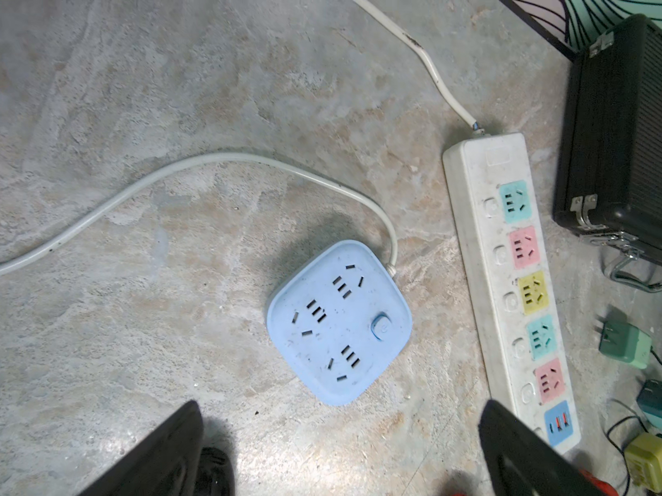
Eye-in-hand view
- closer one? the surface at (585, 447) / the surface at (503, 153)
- the surface at (503, 153)
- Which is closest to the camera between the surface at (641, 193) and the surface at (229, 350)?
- the surface at (229, 350)
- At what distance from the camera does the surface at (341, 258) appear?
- 0.209 metres
